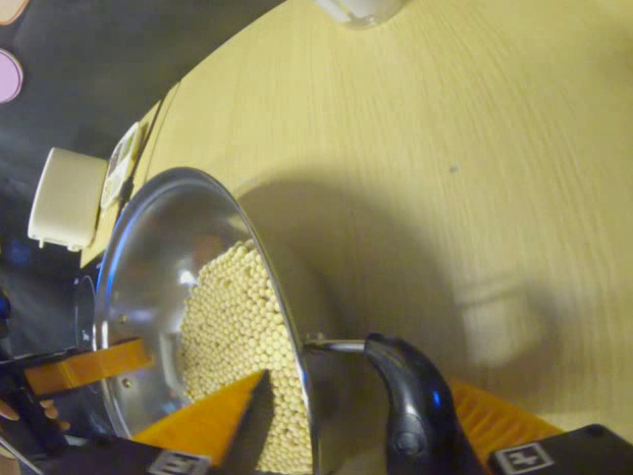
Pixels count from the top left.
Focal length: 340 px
Does the point at column 138, row 326 sit beyond the 0.61 m mark from the camera?
Answer: no
Which one is more in the foreground, the point at column 101, row 86 or the point at column 538, row 279? Answer in a sentence.
Answer: That would be the point at column 538, row 279.
distance from camera to the point at column 264, row 177, in m? Tell me briefly.
Answer: 0.254 m or so.
Could you figure out which of the point at column 297, row 223 and the point at column 578, row 127 is farther away? Answer in a sentence.
Answer: The point at column 297, row 223, it's more distant.
how far is it the point at column 138, row 326 to the point at column 578, row 127
In m, please. Tell me briefly.
Answer: Best guess: 0.380 m.
Distance of the point at column 297, row 223 relative to the point at column 101, row 86, in m? Tell me briefly.
Answer: Somewhere around 0.507 m.
Camera distance of the point at column 330, row 236, in m? Answer in a sentence.
Answer: I'd say 0.203 m.
